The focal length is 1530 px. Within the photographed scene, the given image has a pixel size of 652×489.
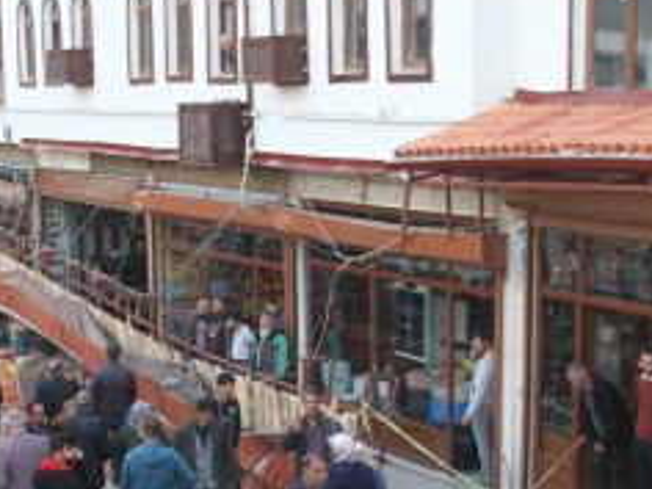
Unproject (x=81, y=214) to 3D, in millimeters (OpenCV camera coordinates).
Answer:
(-4495, -556, 28031)

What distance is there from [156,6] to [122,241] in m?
5.48

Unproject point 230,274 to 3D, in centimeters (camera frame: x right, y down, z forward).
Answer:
(-141, 45, 2248)

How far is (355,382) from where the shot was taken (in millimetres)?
19038

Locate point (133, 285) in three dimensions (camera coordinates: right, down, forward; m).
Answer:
(-3.26, 0.70, 25.84)

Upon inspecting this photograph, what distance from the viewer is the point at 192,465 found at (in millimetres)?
14171

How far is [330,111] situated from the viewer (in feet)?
58.9

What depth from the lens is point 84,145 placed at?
2475cm

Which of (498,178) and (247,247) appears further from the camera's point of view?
(247,247)

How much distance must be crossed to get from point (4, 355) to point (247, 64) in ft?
19.9

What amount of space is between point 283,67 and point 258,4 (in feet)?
4.43

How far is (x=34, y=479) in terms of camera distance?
11.9m

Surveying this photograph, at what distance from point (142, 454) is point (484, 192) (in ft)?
16.4

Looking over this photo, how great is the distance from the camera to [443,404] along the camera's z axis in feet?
57.2

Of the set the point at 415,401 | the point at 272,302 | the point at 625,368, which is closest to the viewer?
the point at 625,368

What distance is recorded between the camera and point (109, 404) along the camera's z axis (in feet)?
52.2

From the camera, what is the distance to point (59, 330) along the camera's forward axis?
74.2 feet

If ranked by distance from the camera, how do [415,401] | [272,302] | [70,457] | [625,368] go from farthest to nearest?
[272,302] → [415,401] → [625,368] → [70,457]

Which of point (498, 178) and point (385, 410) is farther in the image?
point (385, 410)

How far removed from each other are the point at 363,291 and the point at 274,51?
10.2 ft

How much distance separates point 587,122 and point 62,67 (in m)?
13.0

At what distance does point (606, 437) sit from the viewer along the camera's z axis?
14433 mm

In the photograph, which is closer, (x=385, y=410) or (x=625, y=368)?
(x=625, y=368)
